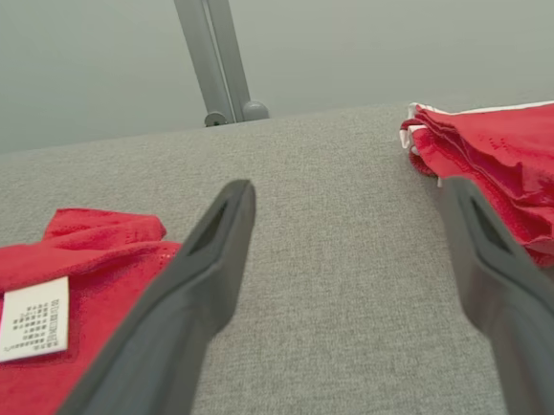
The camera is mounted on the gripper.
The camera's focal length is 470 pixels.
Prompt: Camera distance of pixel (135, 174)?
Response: 15 inches

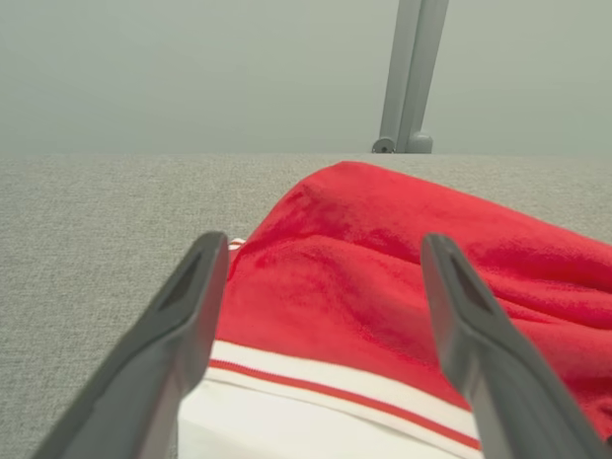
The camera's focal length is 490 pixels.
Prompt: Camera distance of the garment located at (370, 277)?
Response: 8 inches

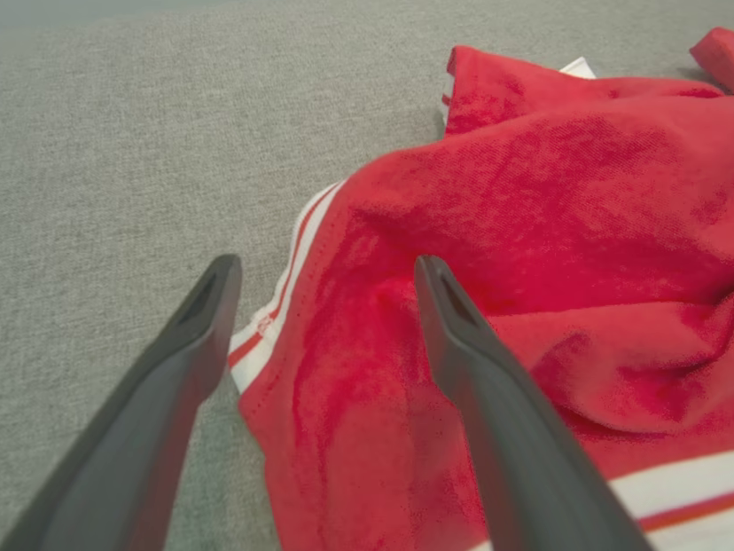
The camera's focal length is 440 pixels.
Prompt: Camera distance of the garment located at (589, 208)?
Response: 5 inches

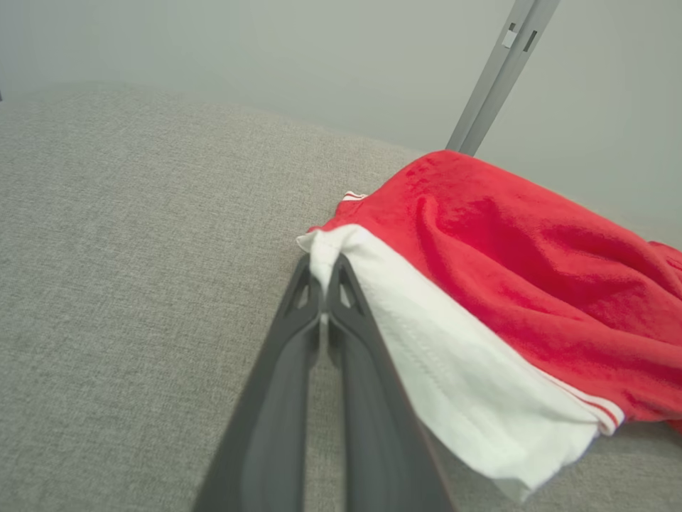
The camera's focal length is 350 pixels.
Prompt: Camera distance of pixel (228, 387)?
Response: 6 inches

